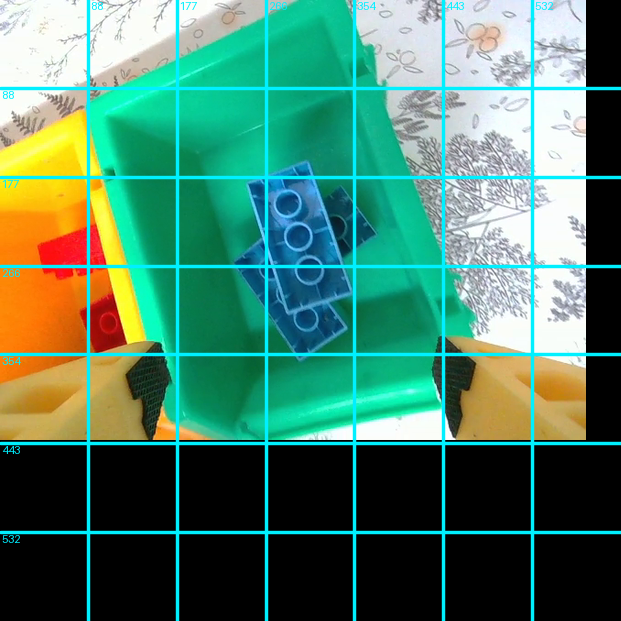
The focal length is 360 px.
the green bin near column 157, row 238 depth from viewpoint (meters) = 0.158
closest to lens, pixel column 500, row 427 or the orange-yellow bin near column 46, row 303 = pixel column 500, row 427
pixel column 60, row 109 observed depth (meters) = 0.260
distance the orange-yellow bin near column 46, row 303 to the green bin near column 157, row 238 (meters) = 0.123
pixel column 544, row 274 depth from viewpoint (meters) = 0.180
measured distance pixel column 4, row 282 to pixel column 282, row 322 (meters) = 0.165
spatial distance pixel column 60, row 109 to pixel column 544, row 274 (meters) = 0.329
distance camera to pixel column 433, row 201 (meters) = 0.194
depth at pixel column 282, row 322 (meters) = 0.189
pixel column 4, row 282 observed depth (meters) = 0.206
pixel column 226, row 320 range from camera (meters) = 0.193
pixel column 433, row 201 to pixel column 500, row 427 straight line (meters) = 0.143
